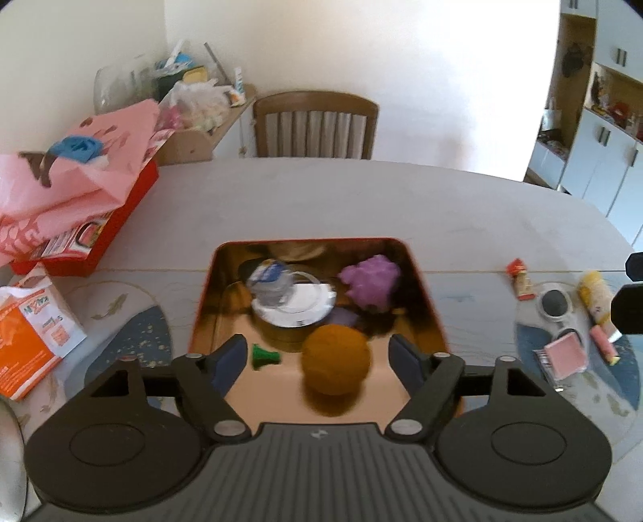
What's the camera depth reading for pixel (247, 302), in cm?

29.5 centimetres

The orange ball seen at (337, 361) is less than 50 centimetres from camera, true?

yep

Of the two, the small grey-and-white compact seen at (555, 304) and the pink packet seen at (566, 357), which one is farther back?

the small grey-and-white compact

